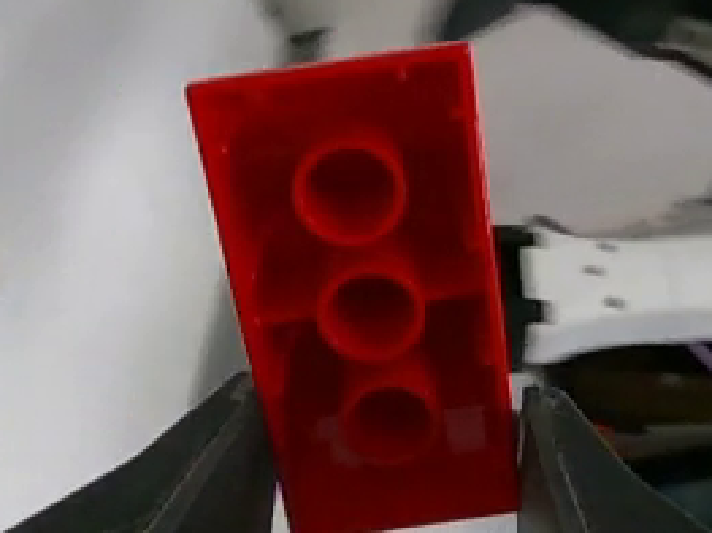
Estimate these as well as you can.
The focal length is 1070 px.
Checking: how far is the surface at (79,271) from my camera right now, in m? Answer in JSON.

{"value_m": 0.49}

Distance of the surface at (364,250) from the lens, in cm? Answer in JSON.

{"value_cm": 13}

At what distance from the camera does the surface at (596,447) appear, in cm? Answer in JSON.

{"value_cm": 11}

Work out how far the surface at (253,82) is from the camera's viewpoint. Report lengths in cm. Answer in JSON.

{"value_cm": 12}

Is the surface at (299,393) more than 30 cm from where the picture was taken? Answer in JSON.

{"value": false}

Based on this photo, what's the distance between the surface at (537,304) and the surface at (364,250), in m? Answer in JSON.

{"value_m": 0.45}

